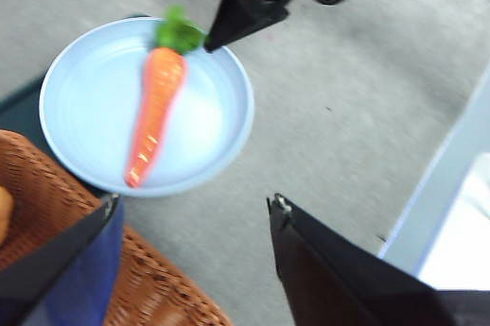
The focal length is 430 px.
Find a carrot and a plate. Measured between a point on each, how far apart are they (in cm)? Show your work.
Carrot: pixel (156, 108), depth ≈ 45.1 cm
Plate: pixel (210, 131), depth ≈ 47.6 cm
Gap in the image plane ≈ 6.3 cm
Depth gap = 47.6 − 45.1 = 2.5 cm
Distance = √(gap in the image plane² + depth gap²) = √(6.3² + 2.5²) = 6.8 cm
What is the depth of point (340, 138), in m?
0.51
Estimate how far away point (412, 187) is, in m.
0.48
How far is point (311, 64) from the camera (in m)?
0.57
